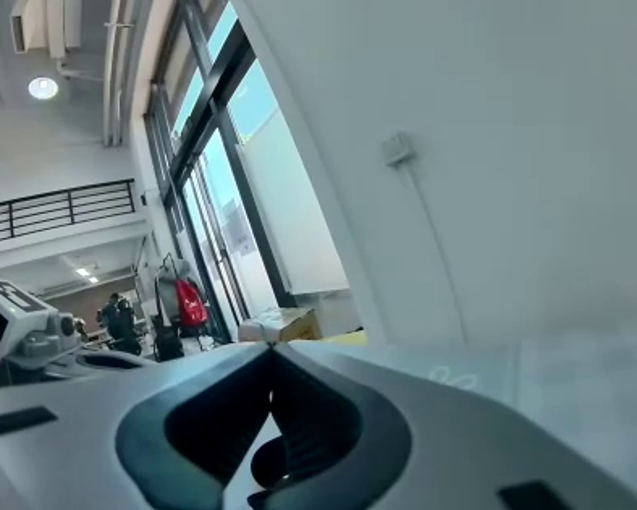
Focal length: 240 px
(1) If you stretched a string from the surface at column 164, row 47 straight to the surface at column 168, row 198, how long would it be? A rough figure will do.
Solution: Roughly 7 ft
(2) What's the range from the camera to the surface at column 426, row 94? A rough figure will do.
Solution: Roughly 2 ft
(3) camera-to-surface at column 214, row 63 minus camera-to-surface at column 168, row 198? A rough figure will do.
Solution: Roughly -6 ft
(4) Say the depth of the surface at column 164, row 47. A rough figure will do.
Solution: Roughly 7 ft
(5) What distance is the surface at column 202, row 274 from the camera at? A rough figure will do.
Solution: Roughly 9 ft
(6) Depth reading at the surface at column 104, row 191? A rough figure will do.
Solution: Roughly 11 ft
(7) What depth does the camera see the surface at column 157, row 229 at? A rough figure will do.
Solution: Roughly 11 ft
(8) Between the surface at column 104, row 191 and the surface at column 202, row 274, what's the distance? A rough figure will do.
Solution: Roughly 10 ft
